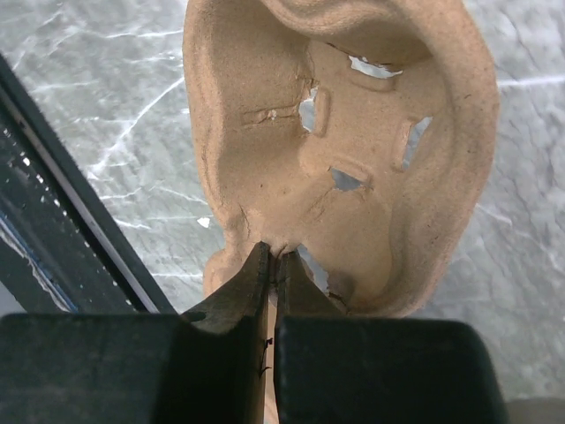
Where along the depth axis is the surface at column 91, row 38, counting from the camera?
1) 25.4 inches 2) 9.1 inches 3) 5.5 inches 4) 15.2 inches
2
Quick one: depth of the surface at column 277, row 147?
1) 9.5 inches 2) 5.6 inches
2
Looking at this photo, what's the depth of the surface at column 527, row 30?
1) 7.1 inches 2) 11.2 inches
1
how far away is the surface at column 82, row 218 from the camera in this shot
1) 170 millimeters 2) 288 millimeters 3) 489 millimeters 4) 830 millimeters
2
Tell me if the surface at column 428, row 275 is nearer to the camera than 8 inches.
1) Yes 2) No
1
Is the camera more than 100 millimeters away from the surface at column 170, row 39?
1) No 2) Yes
2
